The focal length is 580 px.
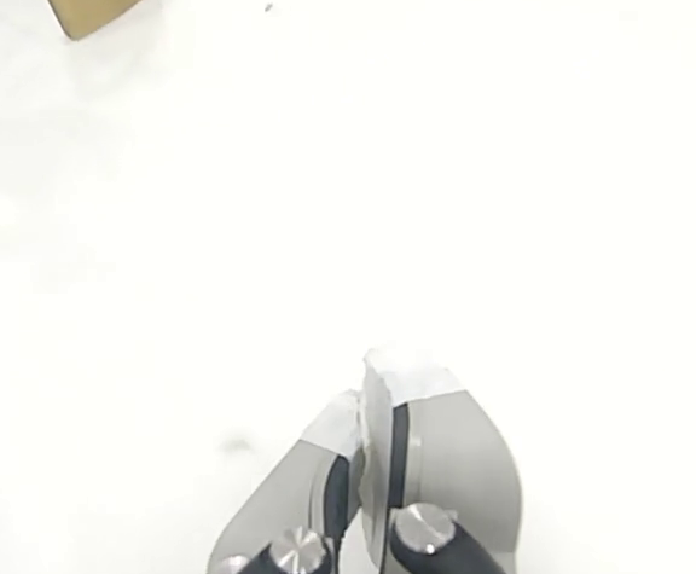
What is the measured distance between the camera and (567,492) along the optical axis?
0.487 ft

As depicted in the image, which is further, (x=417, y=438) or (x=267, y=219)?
(x=267, y=219)

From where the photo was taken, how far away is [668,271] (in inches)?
7.14

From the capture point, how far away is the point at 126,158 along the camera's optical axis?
207mm

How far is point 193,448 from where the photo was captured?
156 mm

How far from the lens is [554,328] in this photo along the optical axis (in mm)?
172

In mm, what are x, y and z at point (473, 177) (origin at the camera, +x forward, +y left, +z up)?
(200, -42, 36)

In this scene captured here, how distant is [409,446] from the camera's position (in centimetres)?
9.3

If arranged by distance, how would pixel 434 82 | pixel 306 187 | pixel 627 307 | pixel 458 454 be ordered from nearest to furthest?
pixel 458 454
pixel 627 307
pixel 306 187
pixel 434 82

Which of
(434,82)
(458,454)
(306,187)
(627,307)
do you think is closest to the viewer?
(458,454)

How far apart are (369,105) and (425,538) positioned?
17.1 cm

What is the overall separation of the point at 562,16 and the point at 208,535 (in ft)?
0.74

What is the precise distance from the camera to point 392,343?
17.1 cm

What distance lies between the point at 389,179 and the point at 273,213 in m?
0.04

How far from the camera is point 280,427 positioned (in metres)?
0.16

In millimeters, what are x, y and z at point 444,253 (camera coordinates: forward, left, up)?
(186, -31, 11)

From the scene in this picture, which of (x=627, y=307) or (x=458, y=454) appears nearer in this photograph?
(x=458, y=454)

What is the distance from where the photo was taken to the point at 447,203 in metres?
0.20

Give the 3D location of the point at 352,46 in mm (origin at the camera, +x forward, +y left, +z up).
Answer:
(231, -2, 89)

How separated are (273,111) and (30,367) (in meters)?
0.12

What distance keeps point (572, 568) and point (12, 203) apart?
0.21 meters

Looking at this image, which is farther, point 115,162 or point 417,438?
point 115,162

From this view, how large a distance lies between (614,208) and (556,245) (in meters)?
0.03
